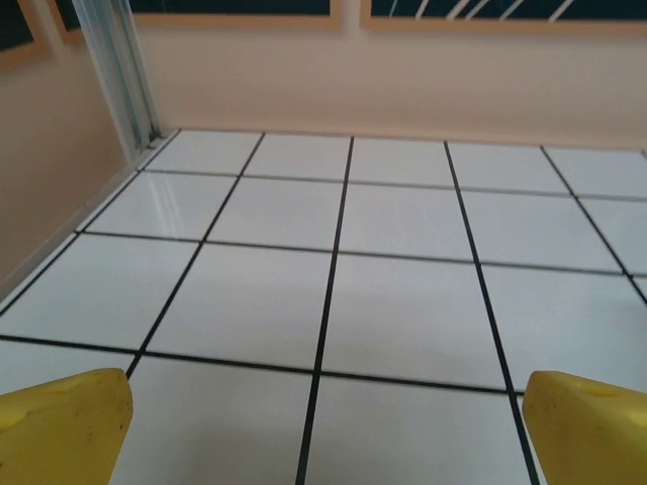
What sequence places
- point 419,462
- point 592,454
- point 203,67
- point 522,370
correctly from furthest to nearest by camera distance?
point 203,67
point 522,370
point 419,462
point 592,454

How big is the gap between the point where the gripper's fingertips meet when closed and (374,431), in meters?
0.11

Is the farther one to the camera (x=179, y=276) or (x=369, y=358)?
(x=179, y=276)

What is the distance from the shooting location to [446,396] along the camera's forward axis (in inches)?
7.91

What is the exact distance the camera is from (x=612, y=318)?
0.785ft

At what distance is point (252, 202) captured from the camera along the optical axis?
1.126 ft

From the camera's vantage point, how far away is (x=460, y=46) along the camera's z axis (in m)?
0.41

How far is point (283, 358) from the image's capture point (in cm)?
22.0

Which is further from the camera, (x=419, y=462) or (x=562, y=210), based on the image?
(x=562, y=210)

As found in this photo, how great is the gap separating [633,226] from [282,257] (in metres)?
0.28

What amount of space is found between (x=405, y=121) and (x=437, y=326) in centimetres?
30.2

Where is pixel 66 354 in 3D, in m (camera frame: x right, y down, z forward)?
(-0.143, 0.061, 0.222)

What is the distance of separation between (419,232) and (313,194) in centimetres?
9.9

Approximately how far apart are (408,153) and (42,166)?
34.9cm

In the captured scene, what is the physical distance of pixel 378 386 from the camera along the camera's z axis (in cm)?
20.6

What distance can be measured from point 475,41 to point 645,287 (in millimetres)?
285

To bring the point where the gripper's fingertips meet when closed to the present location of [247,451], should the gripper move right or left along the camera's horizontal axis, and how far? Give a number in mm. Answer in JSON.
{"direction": "left", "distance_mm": 35}

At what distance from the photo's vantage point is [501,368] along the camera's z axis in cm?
21.4

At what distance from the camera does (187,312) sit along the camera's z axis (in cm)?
24.6

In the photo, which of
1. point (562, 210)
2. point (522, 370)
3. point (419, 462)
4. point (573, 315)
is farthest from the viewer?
point (562, 210)

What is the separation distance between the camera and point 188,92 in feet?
1.57

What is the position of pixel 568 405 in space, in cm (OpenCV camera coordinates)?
(4.9, 3.2, 7.9)

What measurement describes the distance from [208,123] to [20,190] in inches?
8.86

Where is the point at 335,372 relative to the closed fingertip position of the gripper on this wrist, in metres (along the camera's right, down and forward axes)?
(0.006, 0.034, 0.119)

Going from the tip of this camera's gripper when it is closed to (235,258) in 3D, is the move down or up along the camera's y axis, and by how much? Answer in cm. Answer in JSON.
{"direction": "up", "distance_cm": 2.5}

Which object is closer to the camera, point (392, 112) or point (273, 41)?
point (273, 41)

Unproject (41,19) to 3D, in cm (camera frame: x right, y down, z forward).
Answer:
(-25.5, -20.5, 36.1)
